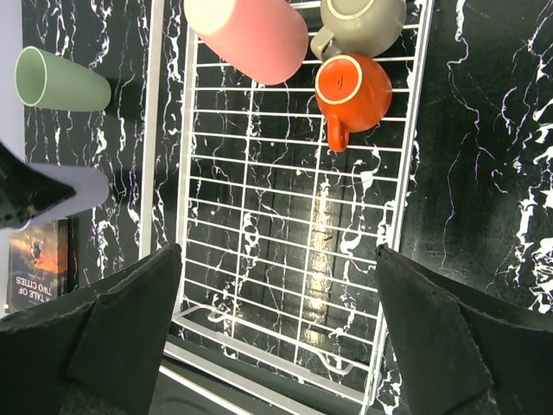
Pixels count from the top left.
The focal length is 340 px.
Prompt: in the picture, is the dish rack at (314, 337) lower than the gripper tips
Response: yes

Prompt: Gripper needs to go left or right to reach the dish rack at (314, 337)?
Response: right

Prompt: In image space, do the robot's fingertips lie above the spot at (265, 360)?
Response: yes

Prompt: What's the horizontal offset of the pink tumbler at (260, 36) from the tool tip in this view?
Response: left 1.3 centimeters

